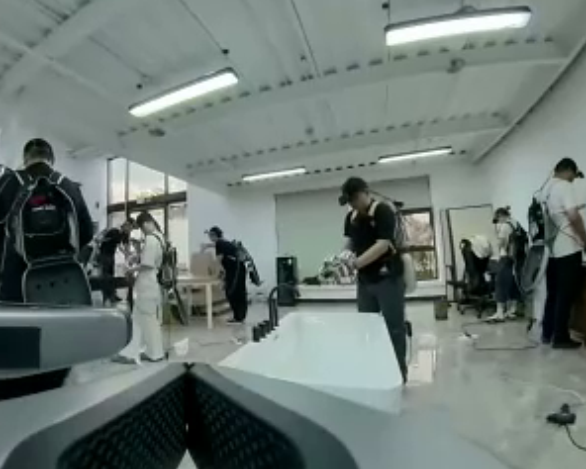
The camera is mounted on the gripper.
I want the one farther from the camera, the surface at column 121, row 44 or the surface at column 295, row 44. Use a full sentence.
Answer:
Between the surface at column 121, row 44 and the surface at column 295, row 44, the one lying at greater depth is the surface at column 295, row 44.
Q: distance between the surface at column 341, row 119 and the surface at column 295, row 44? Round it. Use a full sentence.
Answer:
Measured in 3D, the distance from the surface at column 341, row 119 to the surface at column 295, row 44 is 177 cm.
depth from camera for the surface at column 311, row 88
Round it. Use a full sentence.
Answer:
From the look of it, the surface at column 311, row 88 is 298 cm from the camera.
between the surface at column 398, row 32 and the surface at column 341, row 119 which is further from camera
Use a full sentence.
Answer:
Of the two, the surface at column 398, row 32 and the surface at column 341, row 119, the farther is the surface at column 341, row 119.
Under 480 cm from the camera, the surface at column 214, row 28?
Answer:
yep
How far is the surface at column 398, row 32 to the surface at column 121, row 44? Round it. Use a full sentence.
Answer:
The distance separating the surface at column 398, row 32 and the surface at column 121, row 44 is roughly 216 cm.
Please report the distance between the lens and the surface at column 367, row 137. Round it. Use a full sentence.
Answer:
The depth at the surface at column 367, row 137 is 465 cm.
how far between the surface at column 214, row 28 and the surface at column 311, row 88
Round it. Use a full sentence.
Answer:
distance from the surface at column 214, row 28 to the surface at column 311, row 88 is roughly 121 cm
